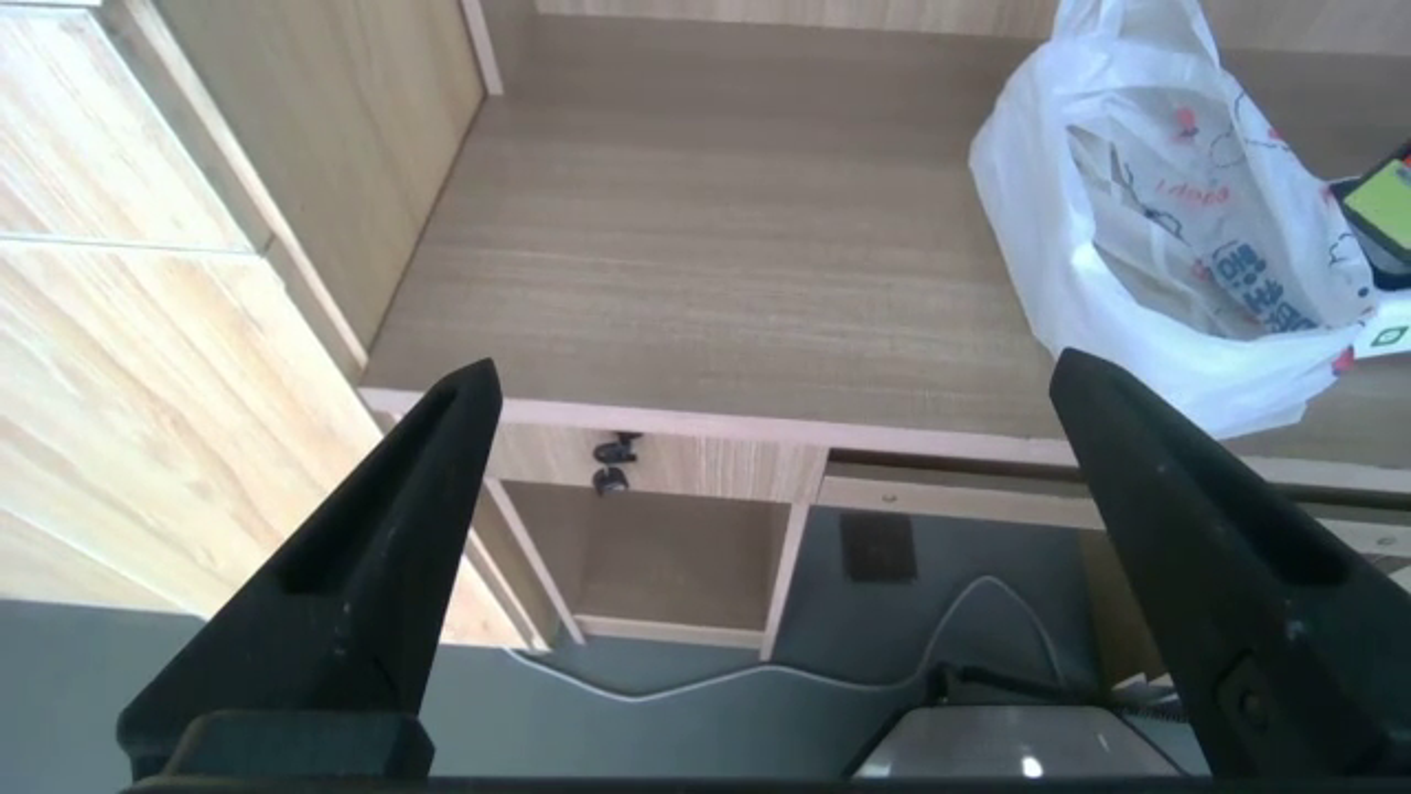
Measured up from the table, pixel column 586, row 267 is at 0 mm.
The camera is 382 mm above the table.
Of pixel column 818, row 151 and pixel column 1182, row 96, pixel column 1182, row 96 is higher.
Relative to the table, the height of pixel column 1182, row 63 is 84 mm.
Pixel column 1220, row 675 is 292 mm above the table.
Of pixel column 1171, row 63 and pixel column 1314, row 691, pixel column 1171, row 63 is lower.
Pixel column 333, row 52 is 146 mm above the table.
